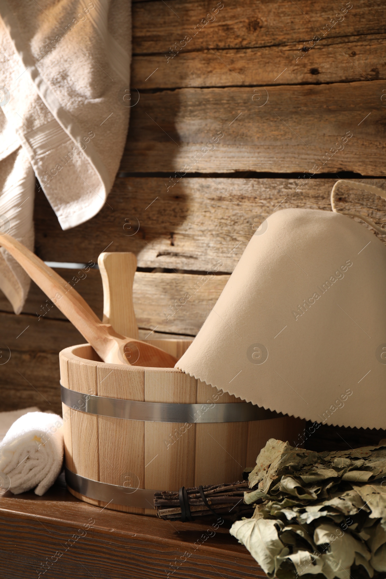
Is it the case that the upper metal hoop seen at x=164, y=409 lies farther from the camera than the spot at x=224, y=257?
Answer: Nope
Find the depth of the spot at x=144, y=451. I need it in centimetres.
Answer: 75.8 cm
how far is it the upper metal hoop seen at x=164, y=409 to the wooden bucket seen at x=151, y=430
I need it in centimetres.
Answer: 2.8 cm
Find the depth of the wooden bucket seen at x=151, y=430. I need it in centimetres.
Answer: 75.1 cm
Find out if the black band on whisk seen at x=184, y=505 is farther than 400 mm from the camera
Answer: Yep
